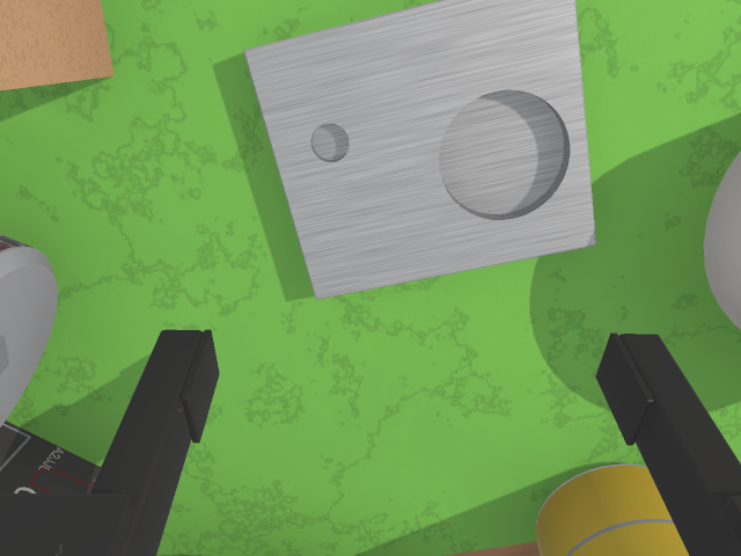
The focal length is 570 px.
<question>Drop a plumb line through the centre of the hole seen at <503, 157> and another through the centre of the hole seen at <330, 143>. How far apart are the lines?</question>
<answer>5.4 centimetres</answer>
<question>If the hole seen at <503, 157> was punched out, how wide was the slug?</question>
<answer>4.0 centimetres</answer>
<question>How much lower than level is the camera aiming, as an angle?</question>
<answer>67°</answer>
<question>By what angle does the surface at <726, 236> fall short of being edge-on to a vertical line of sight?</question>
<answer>0°</answer>
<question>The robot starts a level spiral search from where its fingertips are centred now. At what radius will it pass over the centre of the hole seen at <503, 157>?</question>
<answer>3.8 centimetres</answer>
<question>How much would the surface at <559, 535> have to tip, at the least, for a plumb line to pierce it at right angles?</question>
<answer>90°</answer>
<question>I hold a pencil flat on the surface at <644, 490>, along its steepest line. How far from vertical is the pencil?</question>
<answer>0°</answer>
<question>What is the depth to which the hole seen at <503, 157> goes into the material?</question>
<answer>0.7 centimetres</answer>
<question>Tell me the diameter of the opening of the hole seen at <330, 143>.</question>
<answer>1.2 centimetres</answer>
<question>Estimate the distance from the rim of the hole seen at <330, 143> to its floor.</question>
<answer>0.4 centimetres</answer>
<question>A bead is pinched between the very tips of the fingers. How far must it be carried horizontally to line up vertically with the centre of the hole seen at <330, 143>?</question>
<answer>3.5 centimetres</answer>
